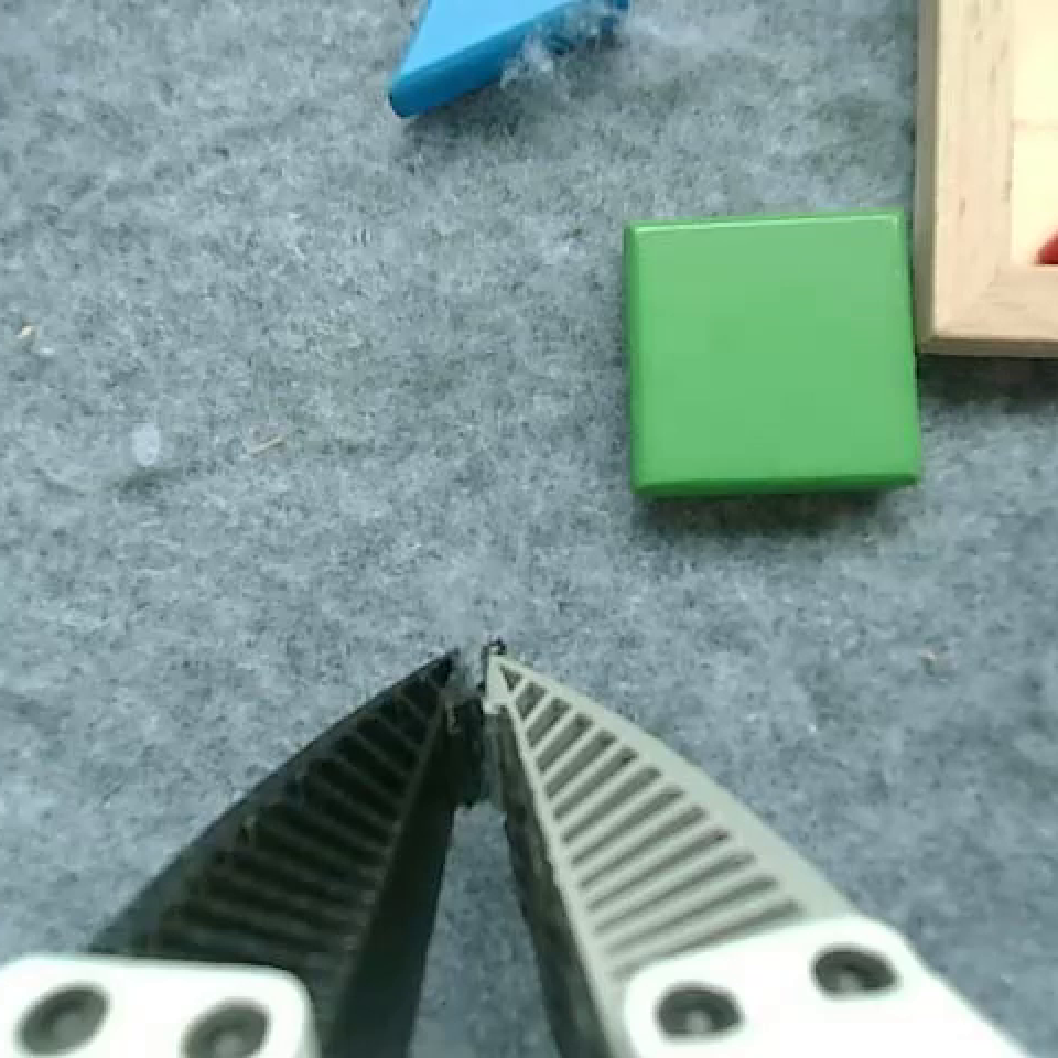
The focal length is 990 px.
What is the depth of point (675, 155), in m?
0.14
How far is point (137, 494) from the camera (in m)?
0.14
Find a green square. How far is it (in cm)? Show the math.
Location: (770, 353)
Opposite edges: (628, 360), (914, 347)
Apparent size = √((914 - 628)² + (360 - 347)²) = 286 px
Real size ≈ 3.5 cm
Distance from the camera = focal length × real size / apparent size = 990 × 3.5 / 286 = 12.1 cm
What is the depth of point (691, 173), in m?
0.14
